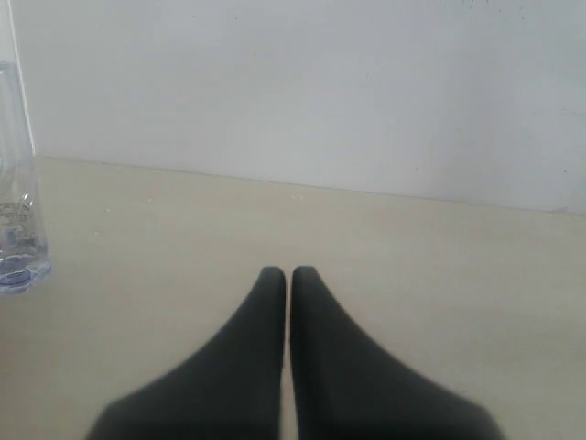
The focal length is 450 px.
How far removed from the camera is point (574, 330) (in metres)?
0.432

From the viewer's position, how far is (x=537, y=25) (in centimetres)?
55.2

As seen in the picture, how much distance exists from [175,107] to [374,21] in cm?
31.4

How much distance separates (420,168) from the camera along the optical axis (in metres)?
0.674

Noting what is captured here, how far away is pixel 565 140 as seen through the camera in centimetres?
63.1

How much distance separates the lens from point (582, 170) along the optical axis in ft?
2.128

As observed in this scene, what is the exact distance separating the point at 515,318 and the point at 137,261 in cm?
38.3

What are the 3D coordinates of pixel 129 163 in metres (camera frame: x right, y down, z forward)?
(-0.268, -0.060, 0.749)

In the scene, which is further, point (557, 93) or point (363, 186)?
point (363, 186)

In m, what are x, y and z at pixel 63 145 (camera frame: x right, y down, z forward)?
(-0.377, -0.090, 0.754)

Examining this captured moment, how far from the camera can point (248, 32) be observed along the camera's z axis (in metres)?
0.605

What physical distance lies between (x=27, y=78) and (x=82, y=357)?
0.527 metres

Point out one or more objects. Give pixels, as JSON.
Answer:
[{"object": "bluish clear bottle", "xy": [16, 203]}]

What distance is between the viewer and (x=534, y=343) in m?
0.413

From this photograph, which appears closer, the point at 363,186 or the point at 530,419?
the point at 530,419

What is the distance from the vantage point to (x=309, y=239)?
1.804 feet

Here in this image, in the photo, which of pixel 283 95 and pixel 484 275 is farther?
pixel 283 95

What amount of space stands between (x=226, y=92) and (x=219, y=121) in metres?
0.048
